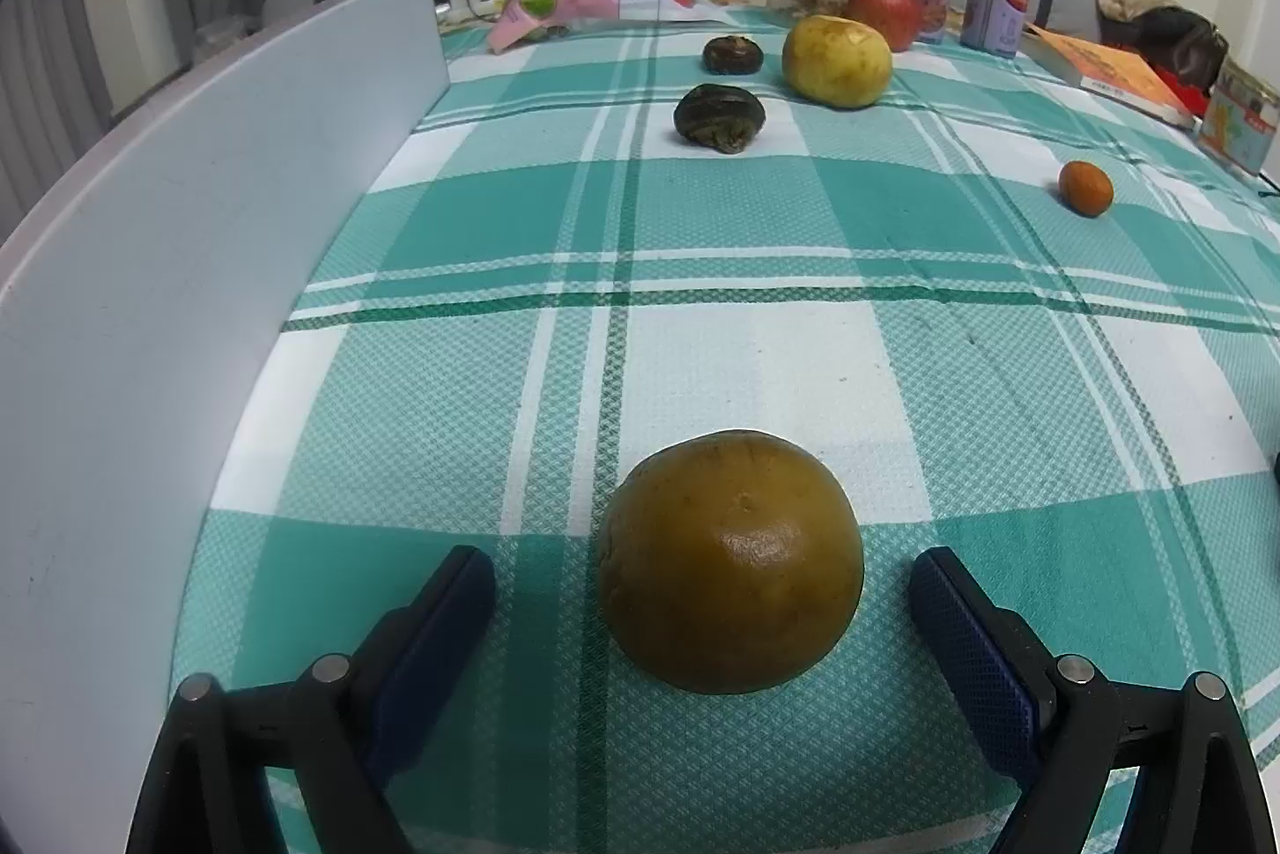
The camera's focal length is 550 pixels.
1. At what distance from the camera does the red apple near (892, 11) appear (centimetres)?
33.8 centimetres
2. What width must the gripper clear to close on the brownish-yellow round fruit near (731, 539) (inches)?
1.7 inches
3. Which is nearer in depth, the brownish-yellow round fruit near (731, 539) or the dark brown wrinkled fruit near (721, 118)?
the brownish-yellow round fruit
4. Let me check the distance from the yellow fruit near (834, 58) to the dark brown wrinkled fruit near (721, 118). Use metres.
0.089 metres
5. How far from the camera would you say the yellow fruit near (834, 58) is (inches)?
9.5 inches
